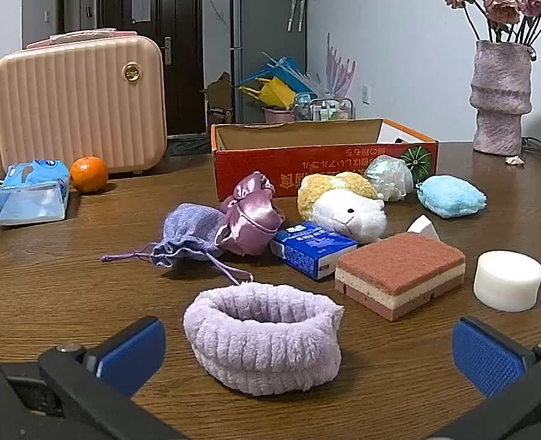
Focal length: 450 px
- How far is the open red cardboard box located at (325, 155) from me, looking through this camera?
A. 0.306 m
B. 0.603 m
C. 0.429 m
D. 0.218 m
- B
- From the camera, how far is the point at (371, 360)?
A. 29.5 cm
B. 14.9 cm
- A
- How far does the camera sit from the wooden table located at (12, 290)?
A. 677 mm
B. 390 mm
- B
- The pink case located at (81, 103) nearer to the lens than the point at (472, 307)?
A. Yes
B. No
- B
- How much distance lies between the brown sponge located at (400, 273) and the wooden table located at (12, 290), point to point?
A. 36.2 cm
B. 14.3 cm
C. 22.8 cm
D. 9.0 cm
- A
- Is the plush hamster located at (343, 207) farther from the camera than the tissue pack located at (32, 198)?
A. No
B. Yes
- A
